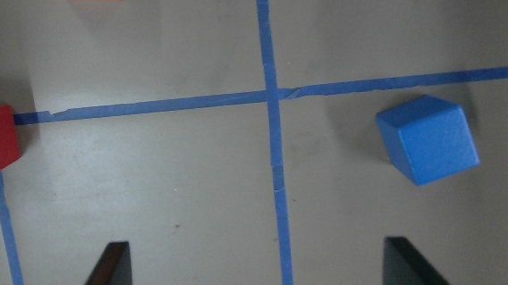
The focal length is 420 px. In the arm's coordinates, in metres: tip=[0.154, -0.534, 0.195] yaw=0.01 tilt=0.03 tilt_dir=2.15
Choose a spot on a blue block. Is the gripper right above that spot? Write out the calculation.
Blue block: at (425, 132)
Going straight down, the gripper lands at: (241, 145)
Error right in the picture ≈ 0.133 m
Error up in the picture ≈ 0.017 m
Picture right, in the arm's axes = (cos(yaw), sin(yaw)) = (cos(0.01), sin(0.01)) = (1.000, 0.010)
Picture up, in the arm's axes = (-sin(yaw), cos(yaw)) = (-0.010, 1.000)
Move = error right × picture right + error up × picture up = 0.133 × (1.000, 0.010) + 0.017 × (-0.010, 1.000) = (0.133, 0.018) m
Goal = tip + move = (0.154, -0.534) + (0.133, 0.018) = (0.287, -0.516) m
Length of the move = √(0.133² + 0.018²) = 0.134 m
Lined up (within 0.02 m)? 0.134 ≥ 0.02, so no
